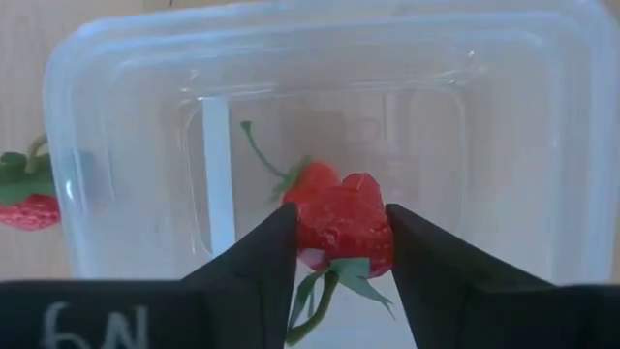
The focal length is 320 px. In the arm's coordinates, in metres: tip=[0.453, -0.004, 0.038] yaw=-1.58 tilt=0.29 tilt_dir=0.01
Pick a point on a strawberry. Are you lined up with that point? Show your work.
Strawberry: at (338, 225)
Where the gripper would land: (339, 228)
Offset right in the picture ≈ -0.001 m
Offset up in the picture ≈ 0.004 m
Picture right, in the arm's axes = (cos(yaw), sin(yaw)) = (cos(-1.58), sin(-1.58)) = (-0.009, -1.000)
Picture up, in the arm's axes = (-sin(yaw), cos(yaw)) = (1.000, -0.009)
Move = offset right × picture right + offset up × picture up = -0.001 × (-0.009, -1.000) + 0.004 × (1.000, -0.009) = (0.004, 0.001) m
New position = tip + move = (0.453, -0.004) + (0.004, 0.001) = (0.457, -0.003) m
Length of the move = √(0.004² + 0.001²) = 0.004 m
Lined up (within 0.02 m)? 0.004 < 0.02, so yes
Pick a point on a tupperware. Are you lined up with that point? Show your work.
Tupperware: at (115, 79)
Where the gripper would land: (339, 228)
Offset right in the picture ≈ -0.102 m
Offset up in the picture ≈ 0.061 m
Picture right, in the arm's axes = (cos(yaw), sin(yaw)) = (cos(-1.58), sin(-1.58)) = (-0.009, -1.000)
Picture up, in the arm's axes = (-sin(yaw), cos(yaw)) = (1.000, -0.009)
Move = offset right × picture right + offset up × picture up = -0.102 × (-0.009, -1.000) + 0.061 × (1.000, -0.009) = (0.062, 0.101) m
New position = tip + move = (0.453, -0.004) + (0.062, 0.101) = (0.515, 0.097) m
Length of the move = √(0.062² + 0.101²) = 0.119 m
Lined up (within 0.02 m)? 0.119 ≥ 0.02, so no
